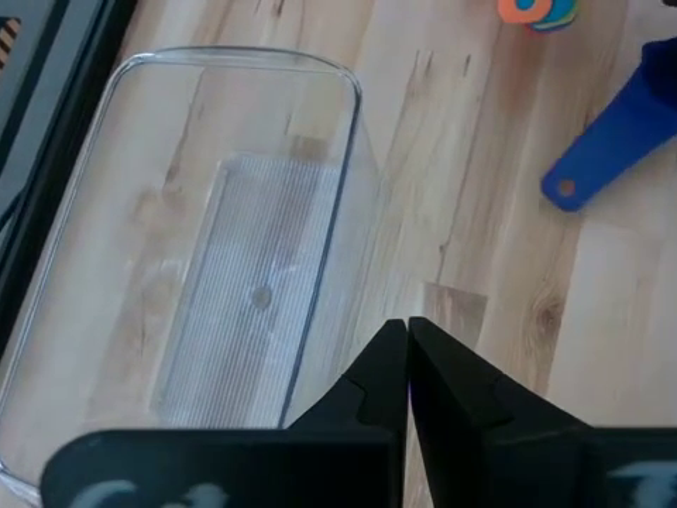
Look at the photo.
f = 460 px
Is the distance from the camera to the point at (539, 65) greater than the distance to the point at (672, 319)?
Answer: Yep.
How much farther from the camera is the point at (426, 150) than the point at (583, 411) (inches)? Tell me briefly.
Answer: Estimated 2.5 in.
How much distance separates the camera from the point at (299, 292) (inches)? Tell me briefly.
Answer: Close to 12.4 in.
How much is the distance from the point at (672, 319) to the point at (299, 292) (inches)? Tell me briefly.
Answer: Looks like 8.8 in.
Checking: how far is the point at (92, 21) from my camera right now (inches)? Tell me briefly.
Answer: I'd say 16.2 in.
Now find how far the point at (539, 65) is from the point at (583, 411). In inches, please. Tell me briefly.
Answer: Around 8.6 in.
